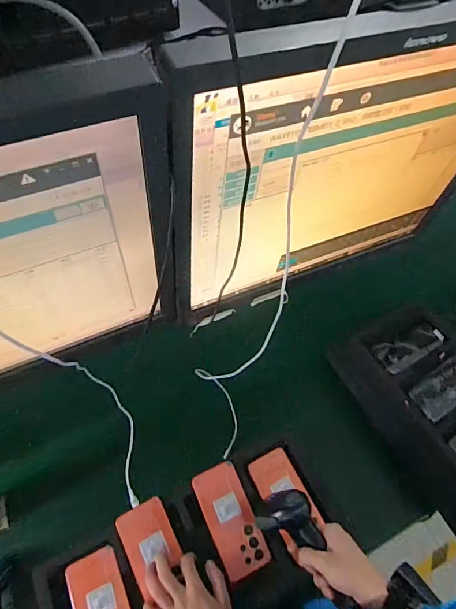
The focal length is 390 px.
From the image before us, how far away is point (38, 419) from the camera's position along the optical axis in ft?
2.56

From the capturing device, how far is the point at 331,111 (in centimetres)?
29.7

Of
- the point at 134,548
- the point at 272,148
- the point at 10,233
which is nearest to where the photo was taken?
the point at 10,233

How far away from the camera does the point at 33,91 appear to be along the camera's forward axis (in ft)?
0.69

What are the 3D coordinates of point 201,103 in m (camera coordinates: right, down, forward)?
(-0.017, -0.124, 0.242)

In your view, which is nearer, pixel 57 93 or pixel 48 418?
pixel 57 93

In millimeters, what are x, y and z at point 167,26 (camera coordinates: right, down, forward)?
(-53, -240, 340)

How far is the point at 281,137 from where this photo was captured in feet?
0.96

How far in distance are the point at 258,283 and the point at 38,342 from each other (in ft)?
0.83

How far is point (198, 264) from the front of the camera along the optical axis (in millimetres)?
389

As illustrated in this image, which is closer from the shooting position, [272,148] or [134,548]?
[272,148]

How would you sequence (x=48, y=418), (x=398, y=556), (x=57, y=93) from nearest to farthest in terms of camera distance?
(x=57, y=93) → (x=48, y=418) → (x=398, y=556)

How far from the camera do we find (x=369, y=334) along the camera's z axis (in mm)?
852

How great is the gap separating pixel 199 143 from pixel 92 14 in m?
0.14

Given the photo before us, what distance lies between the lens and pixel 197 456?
0.73m

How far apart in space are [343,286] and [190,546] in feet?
1.98

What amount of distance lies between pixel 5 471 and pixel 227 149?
742mm

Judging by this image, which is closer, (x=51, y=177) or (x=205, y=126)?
(x=51, y=177)

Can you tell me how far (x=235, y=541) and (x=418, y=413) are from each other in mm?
411

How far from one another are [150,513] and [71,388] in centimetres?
31.7

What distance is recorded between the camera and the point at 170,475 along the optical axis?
2.234ft

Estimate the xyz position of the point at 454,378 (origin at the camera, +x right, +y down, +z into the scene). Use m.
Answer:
(0.456, 0.148, 0.790)

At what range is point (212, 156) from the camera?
281mm
